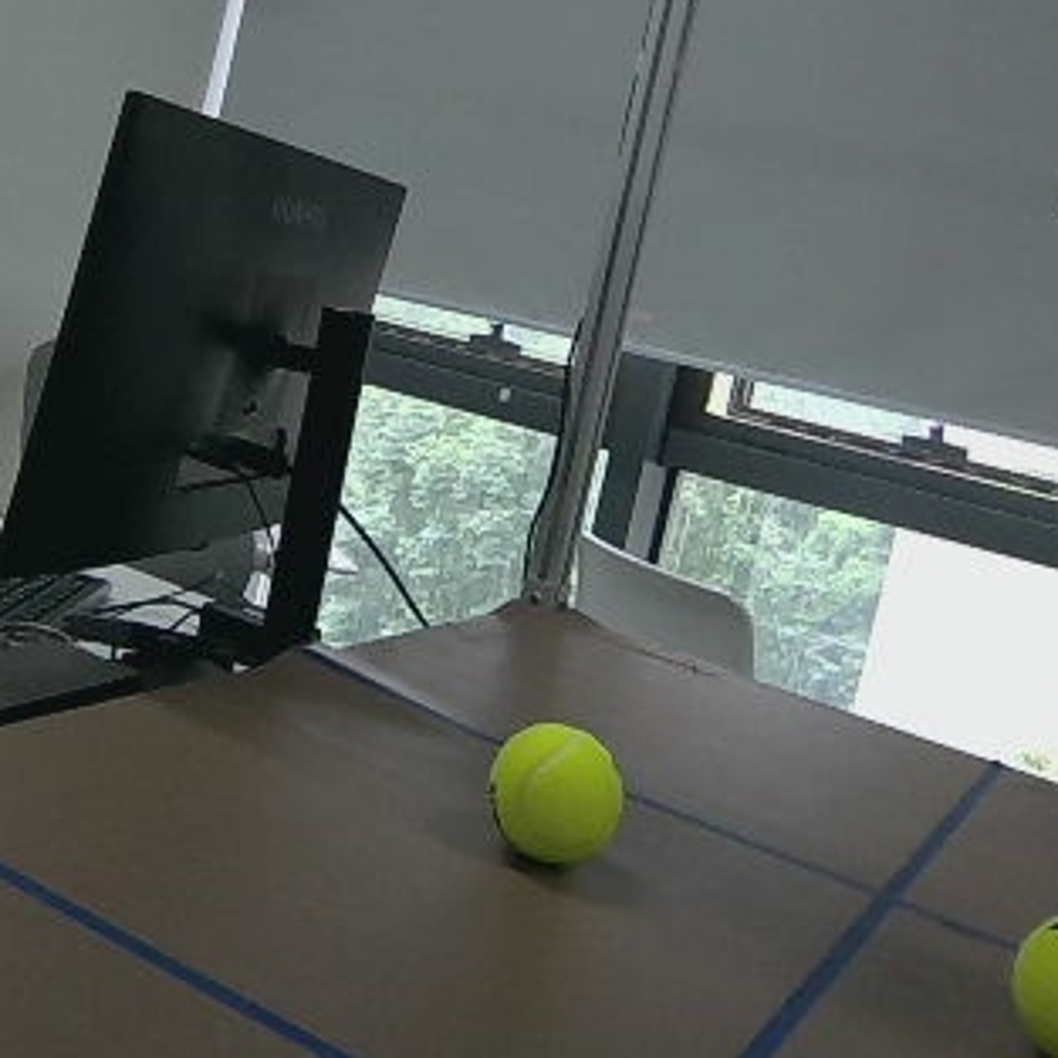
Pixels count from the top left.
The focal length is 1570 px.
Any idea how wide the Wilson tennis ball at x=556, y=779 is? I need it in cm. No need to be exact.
7
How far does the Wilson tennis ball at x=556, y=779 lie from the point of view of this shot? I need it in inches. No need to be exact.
31
